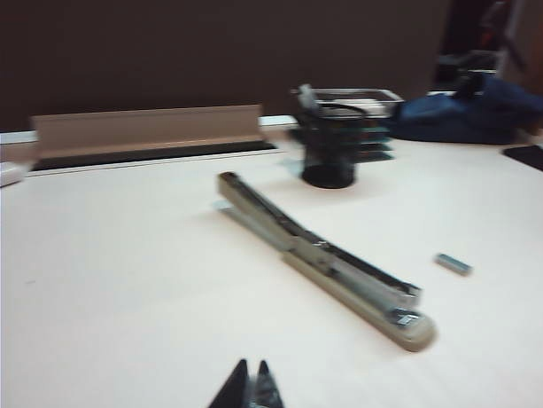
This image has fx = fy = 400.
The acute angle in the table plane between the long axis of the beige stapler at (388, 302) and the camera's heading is 40°.
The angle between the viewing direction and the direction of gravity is 62°.
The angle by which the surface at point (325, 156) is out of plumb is 4°.
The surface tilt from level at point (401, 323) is 4°.
